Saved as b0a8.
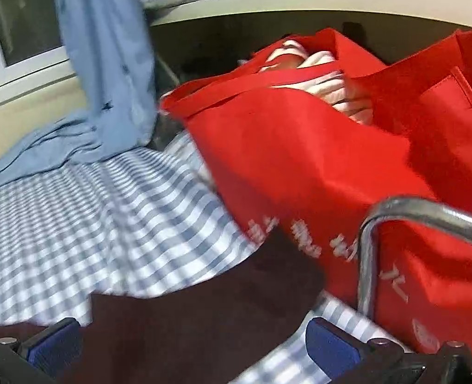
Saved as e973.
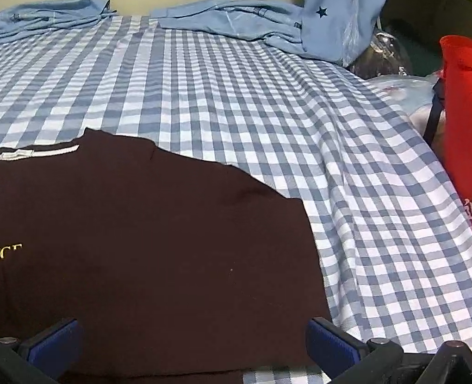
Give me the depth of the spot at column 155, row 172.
about 411 mm
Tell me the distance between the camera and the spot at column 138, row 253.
about 316 mm
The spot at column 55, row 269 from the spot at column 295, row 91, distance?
about 566 mm
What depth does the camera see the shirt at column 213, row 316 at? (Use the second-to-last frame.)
about 422 mm
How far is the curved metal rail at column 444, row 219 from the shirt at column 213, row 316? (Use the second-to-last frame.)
about 307 mm
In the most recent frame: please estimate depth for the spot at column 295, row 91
about 686 mm
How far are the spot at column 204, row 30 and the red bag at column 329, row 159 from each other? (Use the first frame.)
about 1200 mm
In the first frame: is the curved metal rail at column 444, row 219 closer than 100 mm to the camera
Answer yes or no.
no
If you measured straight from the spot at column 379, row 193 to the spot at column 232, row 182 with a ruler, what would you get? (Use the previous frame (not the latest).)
about 222 mm
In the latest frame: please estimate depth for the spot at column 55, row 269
about 286 mm
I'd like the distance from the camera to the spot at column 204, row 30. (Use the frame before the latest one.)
about 1329 mm
